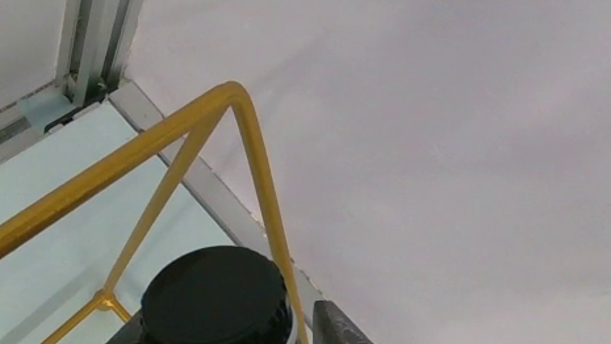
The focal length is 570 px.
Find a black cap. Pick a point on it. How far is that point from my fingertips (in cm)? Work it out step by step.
Where the fingertips would meet: at (245, 314), depth: about 14.9 cm
Black cap: at (217, 317), depth: about 10.2 cm
Ahead = object depth - fingertip depth = 10.2 - 14.9 = -4.7 cm
Right of the fingertips: about -0.4 cm
Down from the fingertips: about -0.5 cm
Total distance = sqrt(ahead^2 + right^2 + down^2) = sqrt((-4.7)^2 + (-0.4)^2 + (-0.5)^2) = 4.7 cm
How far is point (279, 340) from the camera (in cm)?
10.4
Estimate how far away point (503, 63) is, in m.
0.20
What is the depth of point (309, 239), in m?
0.35
